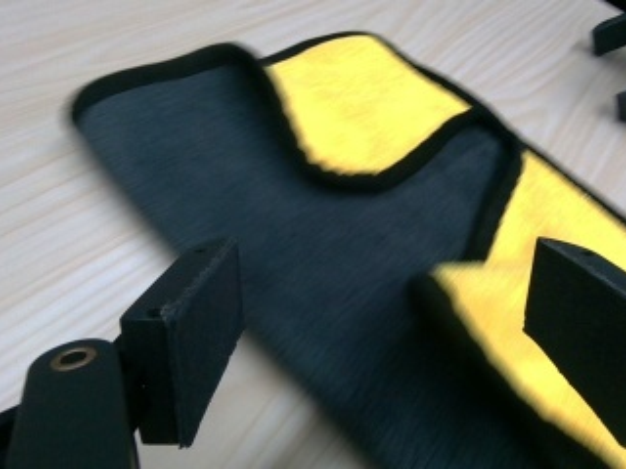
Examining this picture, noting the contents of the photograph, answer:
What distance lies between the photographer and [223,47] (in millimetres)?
218

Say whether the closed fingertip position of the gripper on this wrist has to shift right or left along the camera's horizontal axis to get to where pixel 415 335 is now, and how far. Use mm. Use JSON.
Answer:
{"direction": "right", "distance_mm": 19}

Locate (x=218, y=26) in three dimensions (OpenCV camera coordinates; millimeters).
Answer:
(-58, -128, 264)

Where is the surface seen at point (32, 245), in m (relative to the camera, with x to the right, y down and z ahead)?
(-0.106, 0.004, 0.169)

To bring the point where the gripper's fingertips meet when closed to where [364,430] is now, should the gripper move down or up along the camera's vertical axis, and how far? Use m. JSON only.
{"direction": "down", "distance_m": 0.058}

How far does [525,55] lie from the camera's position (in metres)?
0.306

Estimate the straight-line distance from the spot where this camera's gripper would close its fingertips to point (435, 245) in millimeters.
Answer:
80

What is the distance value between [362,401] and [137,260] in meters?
0.101

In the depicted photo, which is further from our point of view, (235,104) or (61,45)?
(61,45)

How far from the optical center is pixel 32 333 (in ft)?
0.496

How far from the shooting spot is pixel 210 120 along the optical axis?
7.94 inches

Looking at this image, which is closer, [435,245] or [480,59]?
[435,245]

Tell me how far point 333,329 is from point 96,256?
3.77 inches

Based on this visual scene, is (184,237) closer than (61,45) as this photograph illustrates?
Yes

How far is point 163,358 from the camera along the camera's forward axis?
0.217 feet

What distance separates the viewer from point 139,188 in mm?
180

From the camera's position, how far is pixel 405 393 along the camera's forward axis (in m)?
0.143

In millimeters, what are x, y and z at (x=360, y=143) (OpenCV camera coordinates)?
(24, -45, 207)

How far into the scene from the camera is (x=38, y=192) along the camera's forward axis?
0.597 ft

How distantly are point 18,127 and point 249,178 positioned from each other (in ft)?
0.351

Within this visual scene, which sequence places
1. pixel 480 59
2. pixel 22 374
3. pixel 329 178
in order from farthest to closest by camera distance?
1. pixel 480 59
2. pixel 329 178
3. pixel 22 374

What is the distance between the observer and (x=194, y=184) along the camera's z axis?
183 millimetres

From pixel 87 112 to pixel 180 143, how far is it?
0.138ft

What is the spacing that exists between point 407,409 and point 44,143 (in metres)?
0.189

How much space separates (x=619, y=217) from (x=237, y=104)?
21.1 cm

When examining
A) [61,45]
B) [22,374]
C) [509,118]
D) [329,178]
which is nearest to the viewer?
[22,374]

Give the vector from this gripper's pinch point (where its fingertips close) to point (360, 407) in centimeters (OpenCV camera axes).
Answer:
(-0.4, 5.1, 2.9)
